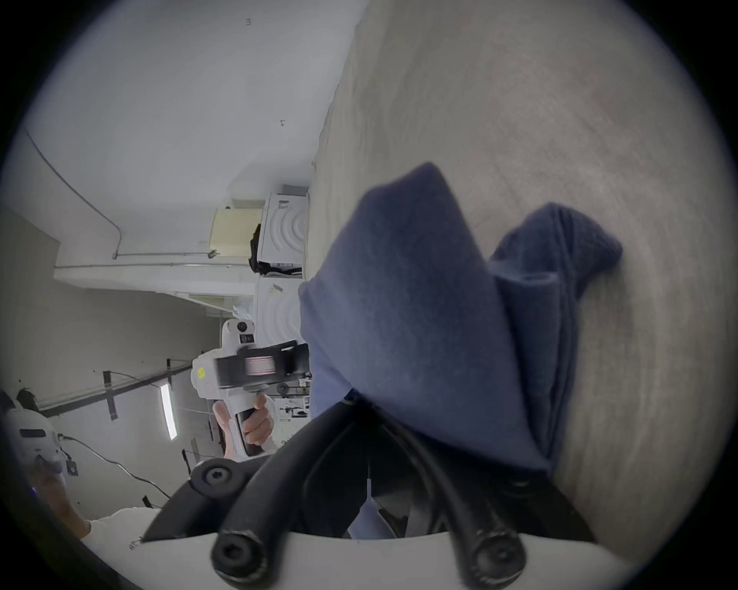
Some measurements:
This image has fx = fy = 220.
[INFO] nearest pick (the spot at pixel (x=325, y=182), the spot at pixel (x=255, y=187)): the spot at pixel (x=325, y=182)
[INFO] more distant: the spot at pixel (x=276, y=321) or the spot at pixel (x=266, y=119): the spot at pixel (x=276, y=321)
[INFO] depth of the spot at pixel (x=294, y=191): 162 cm
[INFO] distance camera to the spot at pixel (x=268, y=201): 142 cm
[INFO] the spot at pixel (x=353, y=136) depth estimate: 22 cm
